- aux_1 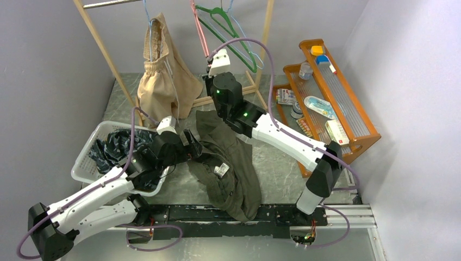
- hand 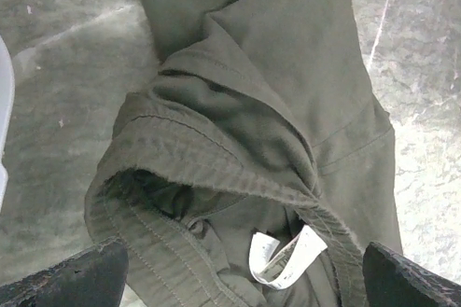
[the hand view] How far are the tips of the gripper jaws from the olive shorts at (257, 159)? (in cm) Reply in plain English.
About 15.0 cm straight-line.
